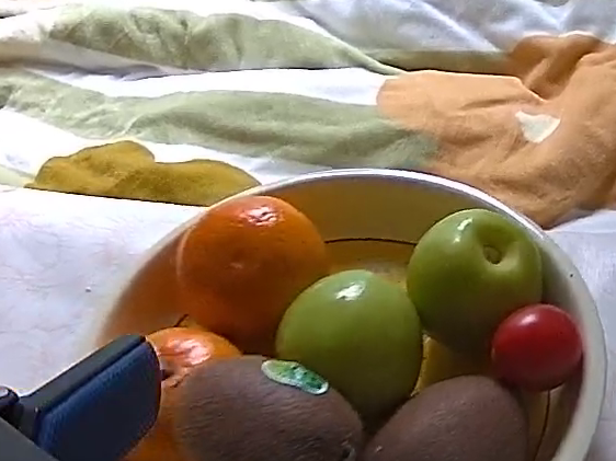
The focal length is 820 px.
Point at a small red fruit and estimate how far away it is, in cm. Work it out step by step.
Location: (535, 346)
Edges: (490, 348), (583, 348)
Apparent span = 583 - 490 = 93 px
Real span ~ 3.3 cm
Distance = focal length * real span / apparent span = 820 * 3.3 / 93 = 29.1 cm
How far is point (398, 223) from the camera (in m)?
0.37
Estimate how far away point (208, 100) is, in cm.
77.6
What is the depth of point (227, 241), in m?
0.31
